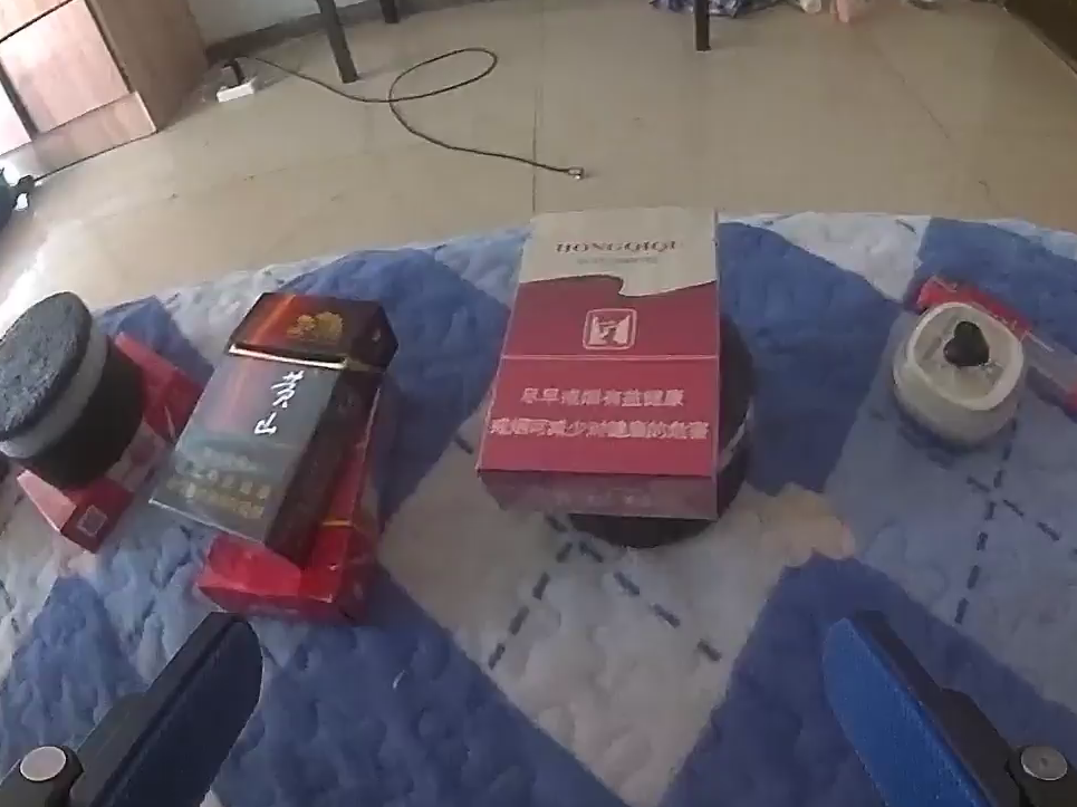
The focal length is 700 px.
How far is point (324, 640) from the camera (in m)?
0.235
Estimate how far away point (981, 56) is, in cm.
131.2
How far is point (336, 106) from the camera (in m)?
1.476
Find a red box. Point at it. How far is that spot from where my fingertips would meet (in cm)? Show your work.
Where the fingertips would meet: pixel (542, 614), depth ≈ 12.9 cm
Red box: pixel (603, 404), depth ≈ 17.4 cm
Ahead = object depth - fingertip depth = 17.4 - 12.9 = 4.5 cm
Right of the fingertips ≈ 1.6 cm
Down from the fingertips ≈ -4.1 cm
Straight-line distance = √(ahead² + right² + down²) = √(4.5² + 1.6² + (-4.1)²) = 6.3 cm
